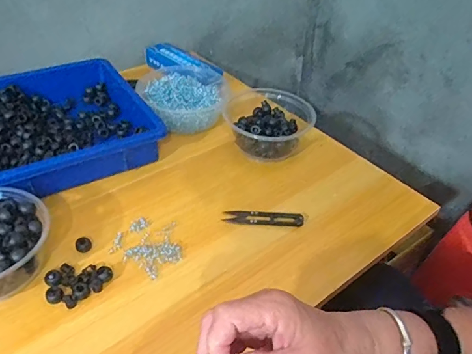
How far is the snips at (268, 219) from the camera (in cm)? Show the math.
Opposite edges: (224, 216), (304, 220)
Physical size ≈ 10.3 cm
Apparent size = sqrt((304 - 224)^2 + (220 - 216)^2) = 80 px
Focal length ≈ 430 px
Depth = focal length * physical size / apparent size = 430 * 10.3 / 80 = 55.4 cm
